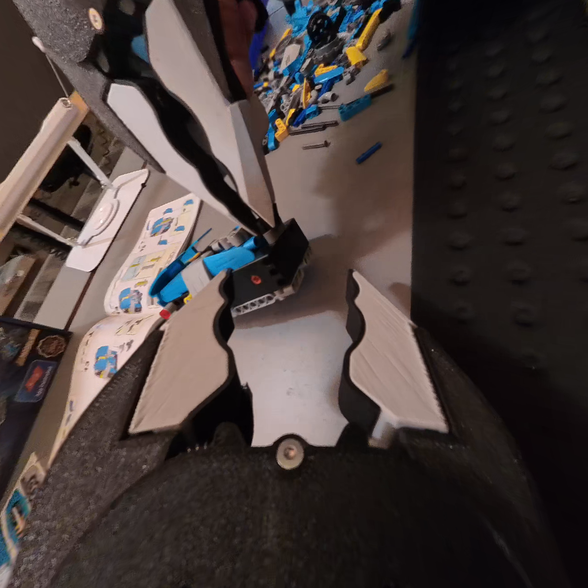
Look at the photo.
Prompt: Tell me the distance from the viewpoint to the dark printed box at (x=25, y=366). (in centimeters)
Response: 33.2 centimeters

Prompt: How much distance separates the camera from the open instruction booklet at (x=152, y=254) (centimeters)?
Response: 33.3 centimeters

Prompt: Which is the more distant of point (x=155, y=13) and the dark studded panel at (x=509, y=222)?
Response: the dark studded panel at (x=509, y=222)

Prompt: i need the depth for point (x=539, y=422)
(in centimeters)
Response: 10.0 centimeters

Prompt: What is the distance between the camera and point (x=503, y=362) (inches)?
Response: 4.4 inches

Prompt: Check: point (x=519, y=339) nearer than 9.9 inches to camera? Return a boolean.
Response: true

